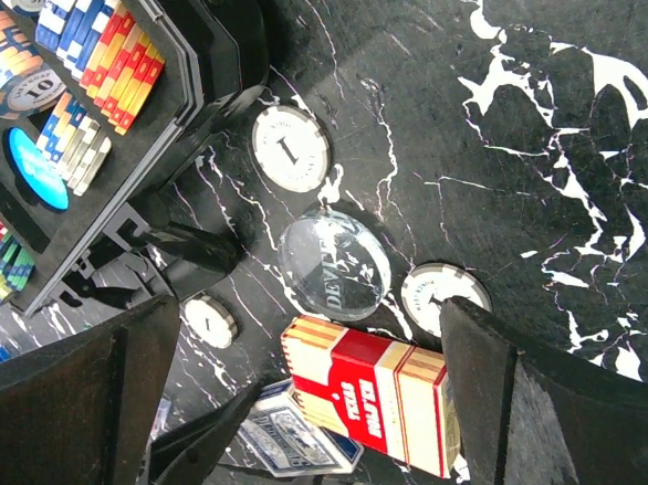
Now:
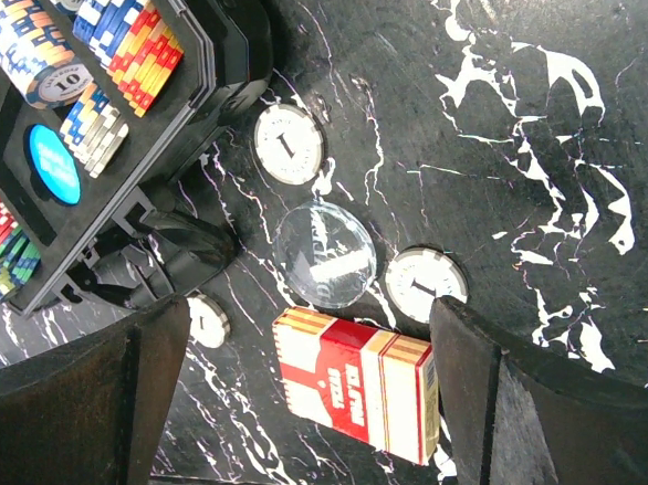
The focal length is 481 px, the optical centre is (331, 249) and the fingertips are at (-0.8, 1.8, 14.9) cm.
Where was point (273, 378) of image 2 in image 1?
[284, 379]
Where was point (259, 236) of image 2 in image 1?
[263, 242]
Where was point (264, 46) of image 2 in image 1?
[257, 46]
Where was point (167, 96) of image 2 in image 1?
[150, 111]
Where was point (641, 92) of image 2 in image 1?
out of view
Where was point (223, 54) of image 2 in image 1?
[210, 66]
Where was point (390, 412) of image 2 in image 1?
[408, 427]
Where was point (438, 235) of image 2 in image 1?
[459, 251]
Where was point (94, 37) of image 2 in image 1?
[60, 47]
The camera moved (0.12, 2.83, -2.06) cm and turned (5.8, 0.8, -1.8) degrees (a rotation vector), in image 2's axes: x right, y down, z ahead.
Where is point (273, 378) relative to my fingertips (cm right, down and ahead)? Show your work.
Match in image 1: (284, 379)
Lens distortion: small
With the camera's turn undone = (284, 379) rotated by (-5.8, -0.8, 1.8) degrees = (271, 431)
Parallax in y = 431 - 378 = 53 px
Pixels from centre = 431 - 249 = 182 px
Depth = (focal length * move down - pixels from centre * move ahead) / parallax = (481 * 2.83 - 182 * (-2.06)) / 53 = (1361.23 - (-374.92)) / 53 = 1736.15 / 53 = 32.8 cm
Right of the camera = (x - centre x) * depth / focal length = (273 - 331) * 32.8 / 481 = -4.0 cm
Down from the camera = (y - centre y) * depth / focal length = (378 - 249) * 32.8 / 481 = 8.8 cm
Offset = (right, down, depth) - fingertips = (-4.0, 8.8, 32.8) - (-0.8, 1.8, 14.9) = (-3.2, 7.0, 17.9) cm
Is that point where the fingertips would close? no
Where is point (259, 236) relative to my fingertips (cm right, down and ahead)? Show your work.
Match in image 1: (263, 242)
Lens distortion: small
With the camera's turn undone = (263, 242) rotated by (-5.8, -0.8, 1.8) degrees = (255, 289)
Parallax in y = 289 - 236 = 53 px
Pixels from centre = 289 - 249 = 40 px
Depth = (focal length * move down - pixels from centre * move ahead) / parallax = (481 * 2.83 - 40 * (-2.06)) / 53 = (1361.23 - (-82.4)) / 53 = 1443.63 / 53 = 27.2 cm
Right of the camera = (x - centre x) * depth / focal length = (259 - 331) * 27.2 / 481 = -4.1 cm
Down from the camera = (y - centre y) * depth / focal length = (236 - 249) * 27.2 / 481 = -0.7 cm
Offset = (right, down, depth) - fingertips = (-4.1, -0.7, 27.2) - (-0.8, 1.8, 14.9) = (-3.3, -2.5, 12.3) cm
Is that point where the fingertips would close? no
